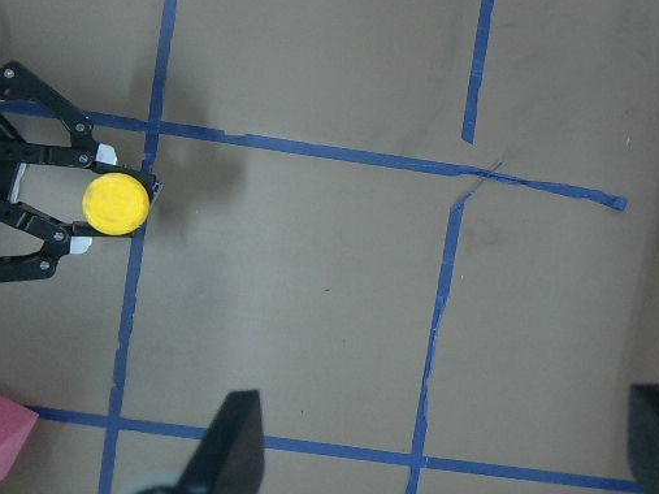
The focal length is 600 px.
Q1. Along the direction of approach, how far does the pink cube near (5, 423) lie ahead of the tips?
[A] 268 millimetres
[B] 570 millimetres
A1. [A]

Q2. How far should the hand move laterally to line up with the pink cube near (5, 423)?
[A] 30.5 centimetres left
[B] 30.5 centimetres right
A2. [A]

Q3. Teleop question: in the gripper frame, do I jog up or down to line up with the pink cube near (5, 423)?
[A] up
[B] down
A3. [B]

